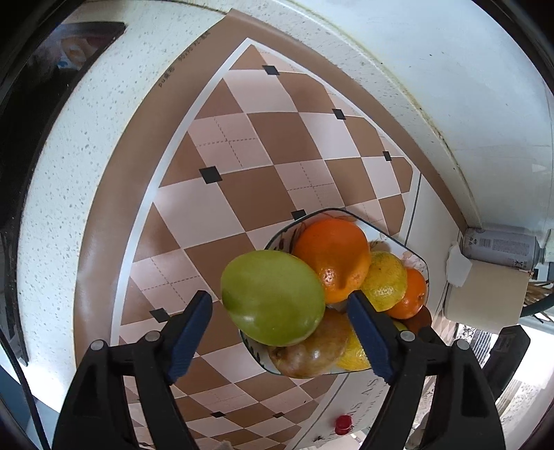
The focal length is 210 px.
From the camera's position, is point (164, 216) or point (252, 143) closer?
point (164, 216)

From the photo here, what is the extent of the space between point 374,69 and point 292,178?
0.163m

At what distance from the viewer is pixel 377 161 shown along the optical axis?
0.216 metres

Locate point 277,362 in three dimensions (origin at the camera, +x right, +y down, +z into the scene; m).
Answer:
(-0.001, 0.093, 0.136)

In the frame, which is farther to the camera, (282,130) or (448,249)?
(448,249)

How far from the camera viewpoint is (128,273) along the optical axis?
0.422ft

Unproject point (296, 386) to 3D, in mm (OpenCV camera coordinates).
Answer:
(21, 177, 202)

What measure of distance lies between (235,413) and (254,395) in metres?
0.039

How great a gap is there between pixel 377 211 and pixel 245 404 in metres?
0.265

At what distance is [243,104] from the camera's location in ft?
0.496

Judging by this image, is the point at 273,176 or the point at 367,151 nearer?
the point at 273,176

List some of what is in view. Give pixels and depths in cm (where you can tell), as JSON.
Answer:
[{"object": "small red cap", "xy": [343, 424]}, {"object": "checkered brown mat", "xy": [242, 156], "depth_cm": 15.6}, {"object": "spray can", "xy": [499, 244]}, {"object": "speckled white counter", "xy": [87, 138]}, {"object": "green mango-like fruit", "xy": [272, 298], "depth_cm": 9.3}]

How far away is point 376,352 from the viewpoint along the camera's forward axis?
0.240 ft

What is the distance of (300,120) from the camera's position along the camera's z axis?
0.173m

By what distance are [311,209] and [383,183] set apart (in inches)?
4.22

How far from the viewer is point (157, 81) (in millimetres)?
118

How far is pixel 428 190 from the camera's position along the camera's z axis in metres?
0.270

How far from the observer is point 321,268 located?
13.2cm
